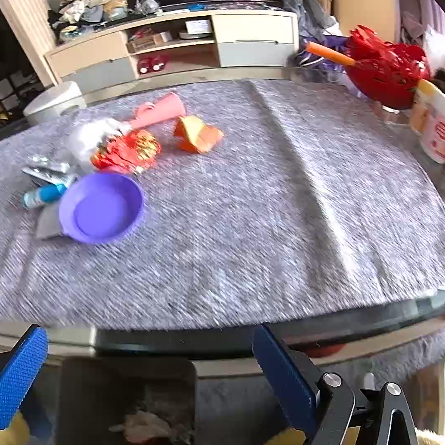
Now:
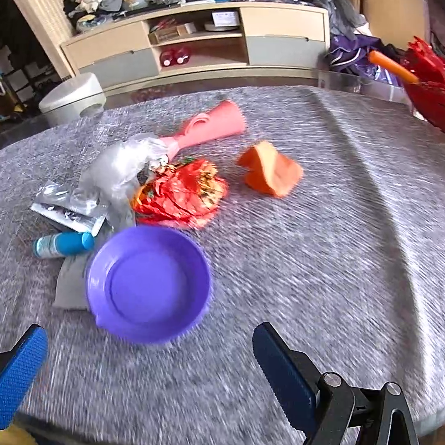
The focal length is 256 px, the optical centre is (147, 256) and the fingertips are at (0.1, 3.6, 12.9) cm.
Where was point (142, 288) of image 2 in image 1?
[97, 214]
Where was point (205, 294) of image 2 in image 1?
[139, 210]
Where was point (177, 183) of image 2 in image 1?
[123, 144]
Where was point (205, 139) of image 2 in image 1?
[153, 122]
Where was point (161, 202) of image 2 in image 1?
[111, 157]
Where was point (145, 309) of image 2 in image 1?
[99, 227]
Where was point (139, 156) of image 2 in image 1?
[99, 131]
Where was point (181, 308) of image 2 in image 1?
[122, 222]
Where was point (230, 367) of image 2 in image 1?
[159, 259]
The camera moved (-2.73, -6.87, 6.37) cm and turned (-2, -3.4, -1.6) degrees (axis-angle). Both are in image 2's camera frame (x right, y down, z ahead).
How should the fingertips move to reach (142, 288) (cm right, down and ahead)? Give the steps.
Same point in image 1: (97, 214)
Lens distortion: small
Without the rotation = (97, 214) rotated by (2, 3.4, 1.6) degrees = (114, 204)
Shift in y = 204 - 288 = -84 px
Pixels from centre = 204 - 256 = -52 px
Depth = (focal length · move down - pixels from centre · move ahead) / shift = (256 · (-6.87) - (-52) · 6.37) / (-84) = (-1758.72 - (-331.24)) / (-84) = -1427.48 / (-84) = 17.0 cm
Right of the camera = (x - centre x) · depth / focal length = (142 - 147) · 17.0 / 256 = -0.3 cm
Down from the camera = (y - centre y) · depth / focal length = (288 - 256) · 17.0 / 256 = 2.1 cm
Offset = (right, down, depth) - fingertips = (-0.3, 2.1, 17.0) - (0.1, 3.6, 12.9) = (-0.4, -1.5, 4.1) cm
Is that point where the fingertips would close? no
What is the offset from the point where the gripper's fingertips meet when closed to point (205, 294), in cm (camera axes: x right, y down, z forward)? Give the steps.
Same point in image 1: (139, 210)
Lens distortion: small
Without the rotation = (139, 210) rotated by (2, 3.4, 1.6) degrees = (156, 201)
Shift in y = 201 - 294 = -93 px
Pixels from centre = 201 - 256 = -55 px
Depth = (focal length · move down - pixels from centre · move ahead) / shift = (256 · (-6.87) - (-55) · 6.37) / (-93) = (-1758.72 - (-350.35)) / (-93) = -1408.37 / (-93) = 15.1 cm
Right of the camera = (x - centre x) · depth / focal length = (205 - 147) · 15.1 / 256 = 3.4 cm
Down from the camera = (y - centre y) · depth / focal length = (294 - 256) · 15.1 / 256 = 2.2 cm
Offset = (right, down, depth) - fingertips = (3.4, 2.2, 15.1) - (0.1, 3.6, 12.9) = (3.3, -1.4, 2.2) cm
Is that point where the fingertips would close? no
